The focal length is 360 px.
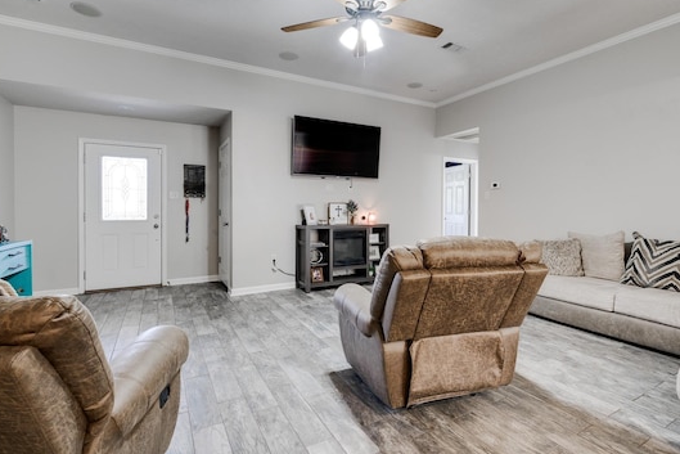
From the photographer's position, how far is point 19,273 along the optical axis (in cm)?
342

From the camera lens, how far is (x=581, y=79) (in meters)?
3.95

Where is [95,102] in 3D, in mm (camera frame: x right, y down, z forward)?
(-2813, -1449, 4158)

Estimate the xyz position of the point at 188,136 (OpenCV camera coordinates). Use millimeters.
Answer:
(-2185, -1312, 5184)

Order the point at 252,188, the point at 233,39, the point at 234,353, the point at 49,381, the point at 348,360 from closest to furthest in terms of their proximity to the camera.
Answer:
the point at 49,381, the point at 348,360, the point at 234,353, the point at 233,39, the point at 252,188

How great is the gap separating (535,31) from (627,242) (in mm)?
2356

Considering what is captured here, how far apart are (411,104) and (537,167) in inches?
91.7

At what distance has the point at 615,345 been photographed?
2959 millimetres

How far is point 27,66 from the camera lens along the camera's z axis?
11.6ft

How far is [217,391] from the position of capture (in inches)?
90.8

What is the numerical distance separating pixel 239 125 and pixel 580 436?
173 inches

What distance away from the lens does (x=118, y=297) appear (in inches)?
178

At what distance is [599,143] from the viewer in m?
3.82

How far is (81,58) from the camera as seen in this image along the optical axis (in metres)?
3.74

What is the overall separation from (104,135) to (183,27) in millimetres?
2087

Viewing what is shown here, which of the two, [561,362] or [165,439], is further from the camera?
[561,362]

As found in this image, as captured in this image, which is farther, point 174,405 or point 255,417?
point 255,417

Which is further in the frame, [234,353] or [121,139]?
[121,139]

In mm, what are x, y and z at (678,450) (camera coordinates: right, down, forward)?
(1610, 1060, 1685)

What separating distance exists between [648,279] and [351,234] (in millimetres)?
3333

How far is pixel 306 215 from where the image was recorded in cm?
498

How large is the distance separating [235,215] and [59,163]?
7.43 feet

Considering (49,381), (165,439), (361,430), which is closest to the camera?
(49,381)
